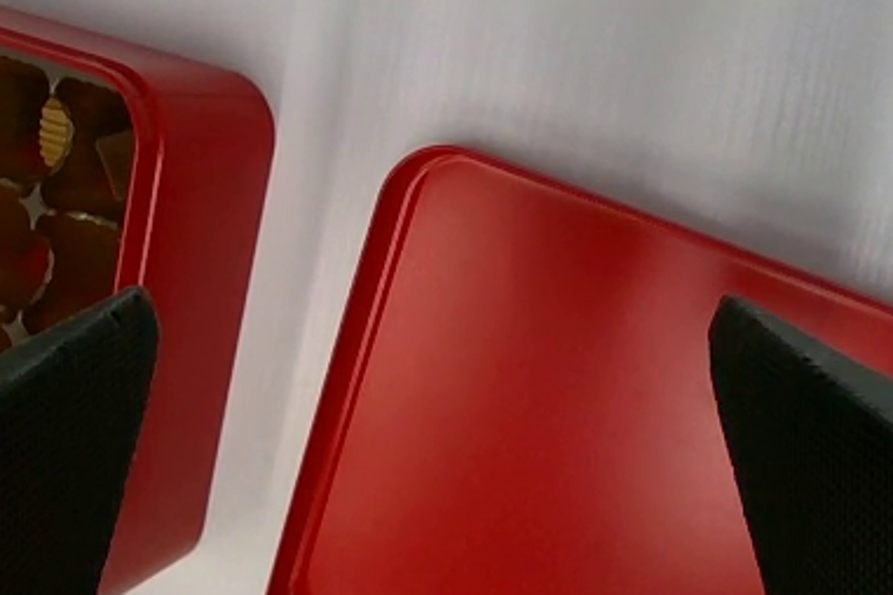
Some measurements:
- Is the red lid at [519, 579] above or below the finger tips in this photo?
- Below
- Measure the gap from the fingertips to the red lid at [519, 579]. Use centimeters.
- About 15.9 centimeters
